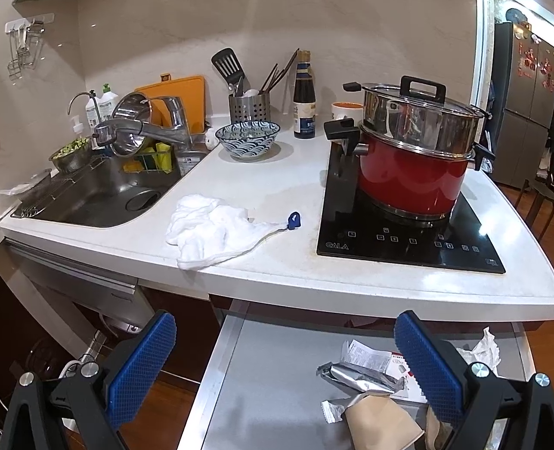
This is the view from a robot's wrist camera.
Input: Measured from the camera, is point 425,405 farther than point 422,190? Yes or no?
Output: no
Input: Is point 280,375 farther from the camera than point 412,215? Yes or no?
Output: no
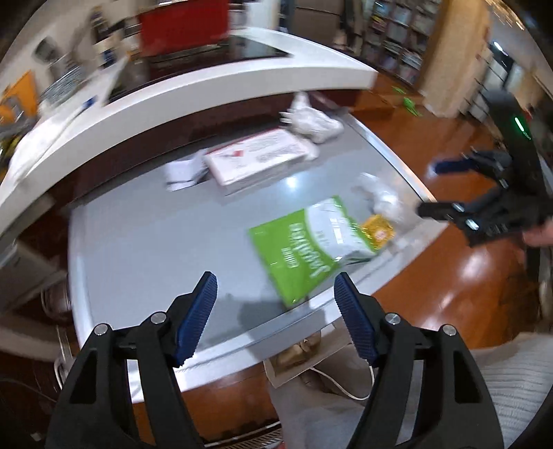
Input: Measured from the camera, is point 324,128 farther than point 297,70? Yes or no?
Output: yes
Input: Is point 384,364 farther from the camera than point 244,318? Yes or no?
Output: no
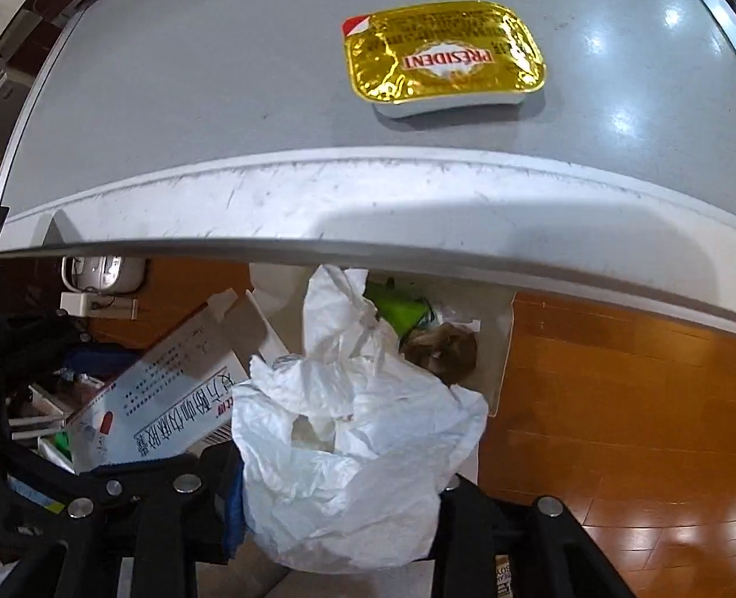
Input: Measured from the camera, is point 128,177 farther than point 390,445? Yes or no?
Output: yes
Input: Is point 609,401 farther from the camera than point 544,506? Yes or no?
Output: yes
